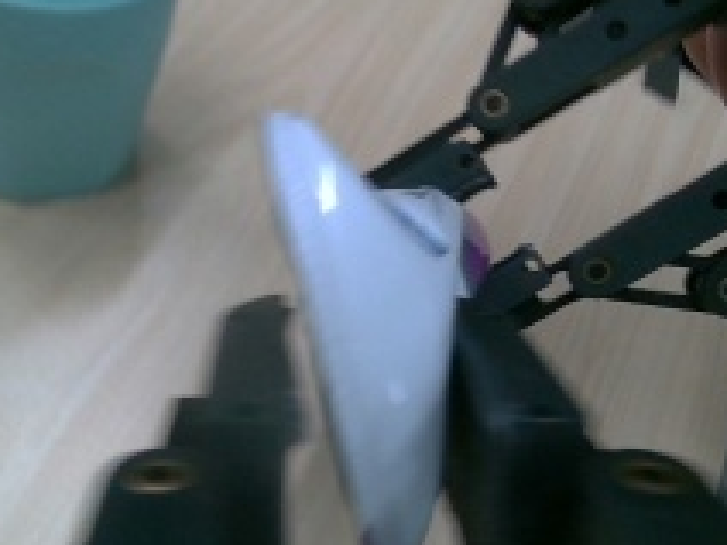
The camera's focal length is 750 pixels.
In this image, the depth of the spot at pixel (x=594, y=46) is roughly 14.5 centimetres.
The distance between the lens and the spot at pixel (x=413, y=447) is 8.5 centimetres.
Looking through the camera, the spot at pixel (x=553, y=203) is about 36.4 centimetres away.
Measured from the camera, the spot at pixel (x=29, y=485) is 21.8 centimetres away.
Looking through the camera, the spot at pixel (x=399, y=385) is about 8.5 centimetres away.
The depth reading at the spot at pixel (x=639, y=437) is 31.0 centimetres.
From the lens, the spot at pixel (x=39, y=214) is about 26.5 centimetres away.
